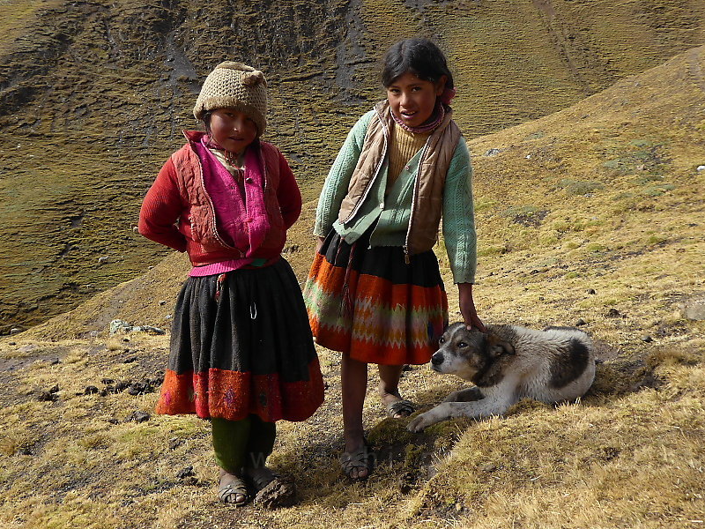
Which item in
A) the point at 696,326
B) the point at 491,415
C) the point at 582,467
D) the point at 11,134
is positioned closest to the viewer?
the point at 582,467

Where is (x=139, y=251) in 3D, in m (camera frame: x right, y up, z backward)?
(-10.47, 0.63, -28.53)

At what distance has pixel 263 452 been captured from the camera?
14.1 feet

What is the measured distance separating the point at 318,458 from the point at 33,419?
12.2 feet

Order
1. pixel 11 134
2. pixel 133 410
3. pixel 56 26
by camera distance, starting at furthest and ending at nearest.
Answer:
pixel 56 26, pixel 11 134, pixel 133 410

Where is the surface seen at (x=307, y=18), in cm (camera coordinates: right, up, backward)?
(-439, 2386, -5621)

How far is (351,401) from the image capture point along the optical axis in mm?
4250

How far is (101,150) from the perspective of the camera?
3788cm

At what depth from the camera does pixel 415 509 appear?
11.8 ft

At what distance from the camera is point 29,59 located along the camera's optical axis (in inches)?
1721

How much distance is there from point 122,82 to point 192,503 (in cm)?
4678

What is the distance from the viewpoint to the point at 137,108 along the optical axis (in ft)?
140

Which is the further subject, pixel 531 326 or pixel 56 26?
pixel 56 26

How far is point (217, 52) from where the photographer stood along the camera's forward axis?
50.9 meters

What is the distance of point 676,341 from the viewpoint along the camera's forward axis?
5.15 m

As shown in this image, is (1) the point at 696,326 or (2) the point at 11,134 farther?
(2) the point at 11,134

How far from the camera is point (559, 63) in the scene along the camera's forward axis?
53.2 metres

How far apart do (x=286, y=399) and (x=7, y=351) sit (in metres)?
7.59

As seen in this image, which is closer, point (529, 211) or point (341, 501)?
point (341, 501)

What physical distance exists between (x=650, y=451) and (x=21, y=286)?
26.7 metres

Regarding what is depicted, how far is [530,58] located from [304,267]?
148 feet

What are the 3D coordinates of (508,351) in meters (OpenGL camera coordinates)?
(1.17, -0.65, -4.36)

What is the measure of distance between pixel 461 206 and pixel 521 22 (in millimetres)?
61066
